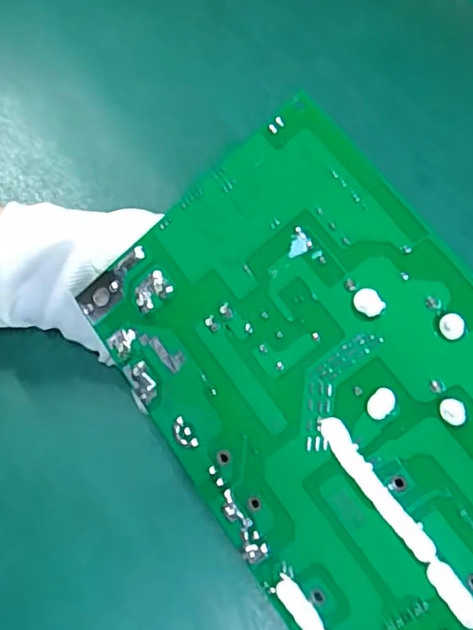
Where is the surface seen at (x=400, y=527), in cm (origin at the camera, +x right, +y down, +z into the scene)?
(5.9, 7.6, 22.6)

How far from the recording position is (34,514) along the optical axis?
305mm

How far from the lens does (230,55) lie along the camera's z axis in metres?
0.394

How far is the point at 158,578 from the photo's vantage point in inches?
11.98

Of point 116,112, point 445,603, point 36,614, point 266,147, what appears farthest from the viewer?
point 116,112

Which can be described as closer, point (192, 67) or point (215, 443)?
point (215, 443)

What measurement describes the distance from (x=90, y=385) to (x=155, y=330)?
85 millimetres

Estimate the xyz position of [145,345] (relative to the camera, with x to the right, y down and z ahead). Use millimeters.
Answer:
(-40, 12, 260)

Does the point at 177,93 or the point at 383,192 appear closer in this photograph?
the point at 383,192

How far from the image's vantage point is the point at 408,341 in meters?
0.227

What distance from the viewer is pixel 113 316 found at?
10.41 inches

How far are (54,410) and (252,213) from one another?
158 millimetres

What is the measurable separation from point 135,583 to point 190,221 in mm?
180

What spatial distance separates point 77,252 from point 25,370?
8.7 cm

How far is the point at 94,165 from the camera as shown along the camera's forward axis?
1.221ft

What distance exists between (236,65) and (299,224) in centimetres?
20.4

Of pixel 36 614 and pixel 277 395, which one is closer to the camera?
pixel 277 395

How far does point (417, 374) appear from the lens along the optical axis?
22.6 centimetres

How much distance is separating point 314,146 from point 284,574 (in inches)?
6.67

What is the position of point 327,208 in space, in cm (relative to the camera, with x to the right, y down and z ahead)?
(3.7, -4.4, 23.8)

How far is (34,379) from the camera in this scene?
12.83 inches

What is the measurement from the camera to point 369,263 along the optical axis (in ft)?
0.763

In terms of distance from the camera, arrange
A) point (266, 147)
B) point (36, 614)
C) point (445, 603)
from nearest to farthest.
point (445, 603), point (266, 147), point (36, 614)
